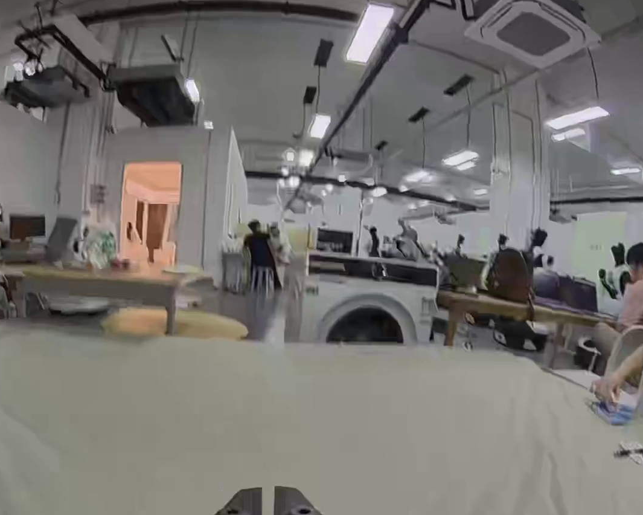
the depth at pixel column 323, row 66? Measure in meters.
Approximately 7.192 meters.
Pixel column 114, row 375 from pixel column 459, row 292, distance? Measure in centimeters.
Approximately 147.3 centimeters.
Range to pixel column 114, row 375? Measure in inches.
Approximately 22.2 inches.
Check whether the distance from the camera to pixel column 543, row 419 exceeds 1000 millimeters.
Nope.
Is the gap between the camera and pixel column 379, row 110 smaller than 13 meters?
Yep.
